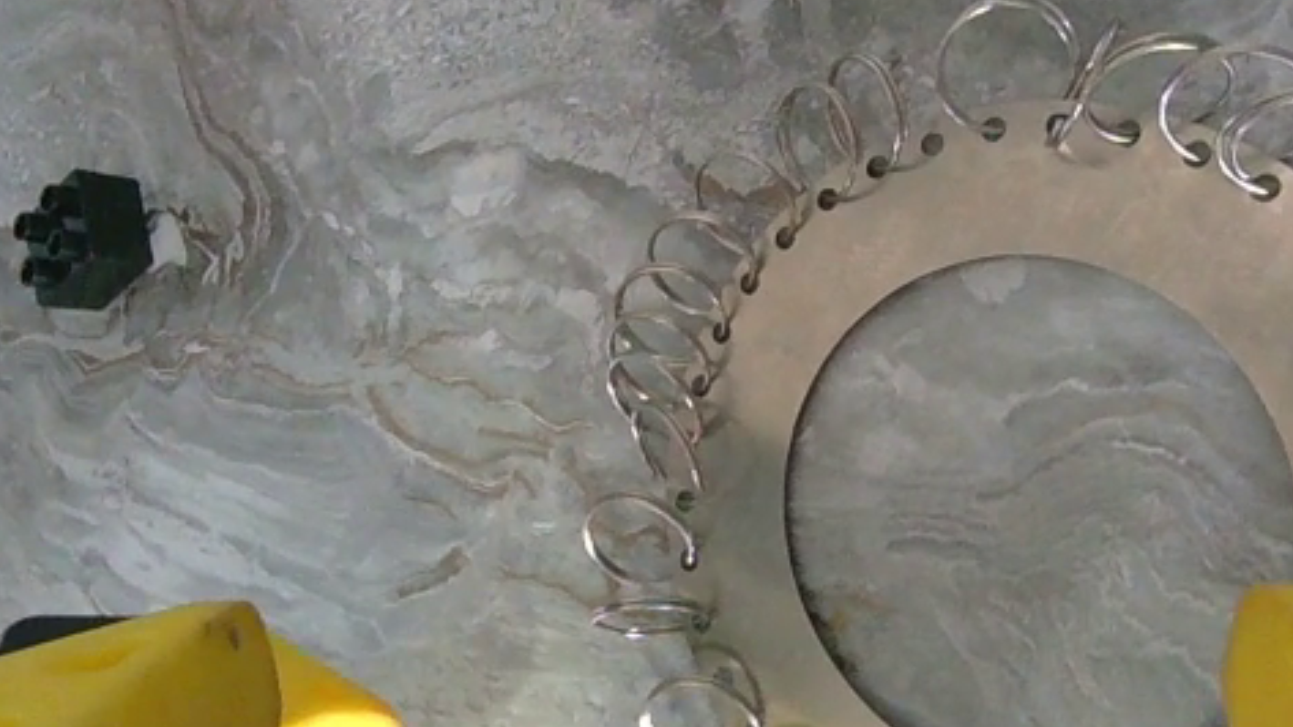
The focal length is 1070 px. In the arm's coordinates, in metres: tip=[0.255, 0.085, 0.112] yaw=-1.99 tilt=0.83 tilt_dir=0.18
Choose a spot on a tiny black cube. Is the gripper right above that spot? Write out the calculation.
Tiny black cube: pixel (88, 241)
Where the gripper would land: (1064, 559)
Offset right in the picture ≈ -0.271 m
Offset up in the picture ≈ 0.086 m
Picture right, in the arm's axes = (cos(yaw), sin(yaw)) = (cos(-1.99), sin(-1.99)) = (-0.407, -0.913)
Picture up, in the arm's axes = (-sin(yaw), cos(yaw)) = (0.913, -0.407)
Move = offset right × picture right + offset up × picture up = -0.271 × (-0.407, -0.913) + 0.086 × (0.913, -0.407) = (0.189, 0.212) m
Goal = tip + move = (0.255, 0.085) + (0.189, 0.212) = (0.444, 0.297) m
Distance to move = √(0.189² + 0.212²) = 0.284 m
Lined up (within 0.02 m)? 0.284 ≥ 0.02, so no
